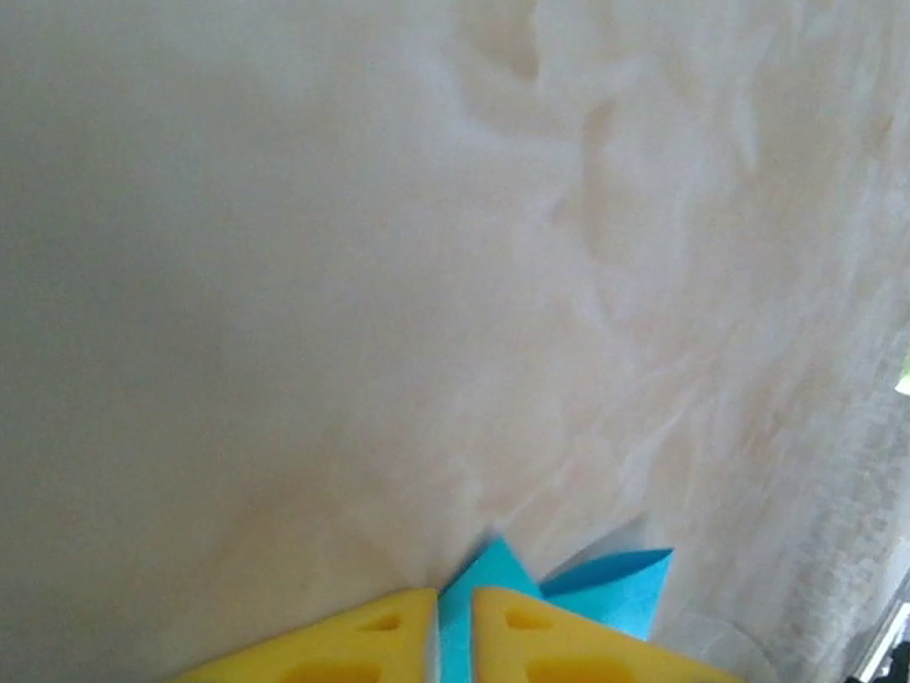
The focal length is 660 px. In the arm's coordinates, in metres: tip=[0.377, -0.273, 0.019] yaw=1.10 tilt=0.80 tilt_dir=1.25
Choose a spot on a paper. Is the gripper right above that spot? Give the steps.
Paper: at (500, 571)
Going straight down, the gripper lands at: (444, 613)
Error right in the picture ≈ 0.010 m
Error up in the picture ≈ 0.002 m
Picture right, in the arm's axes = (cos(yaw), sin(yaw)) = (cos(1.10), sin(1.10)) = (0.454, 0.891)
Picture up, in the arm's axes = (-sin(yaw), cos(yaw)) = (-0.891, 0.454)
Move = error right * picture right + error up * picture up = 0.010 * (0.454, 0.891) + 0.002 * (-0.891, 0.454) = (0.003, 0.010) m
New position = tip + move = (0.377, -0.273) + (0.003, 0.010) = (0.380, -0.263) m
Length of the move = sqrt(0.003^2 + 0.010^2) = 0.010 m
Lined up (within 0.02 m)? 0.010 < 0.02, so yes
